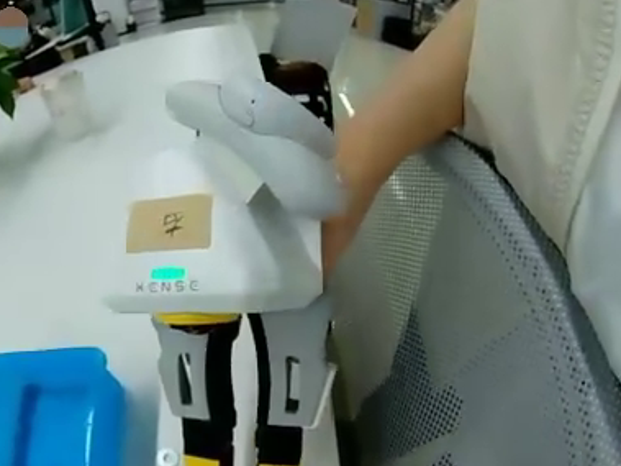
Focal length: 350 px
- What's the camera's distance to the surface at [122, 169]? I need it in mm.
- The surface at [122, 169] sits about 447 millimeters away.
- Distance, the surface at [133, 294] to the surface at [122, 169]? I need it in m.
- Around 0.441 meters, point to point.
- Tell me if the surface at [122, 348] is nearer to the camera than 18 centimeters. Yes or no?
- no
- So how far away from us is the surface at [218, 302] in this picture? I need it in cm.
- Somewhere near 8.2 centimeters.
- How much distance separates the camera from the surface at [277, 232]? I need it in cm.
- Roughly 9.2 centimeters.
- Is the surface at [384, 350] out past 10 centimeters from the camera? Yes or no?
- yes
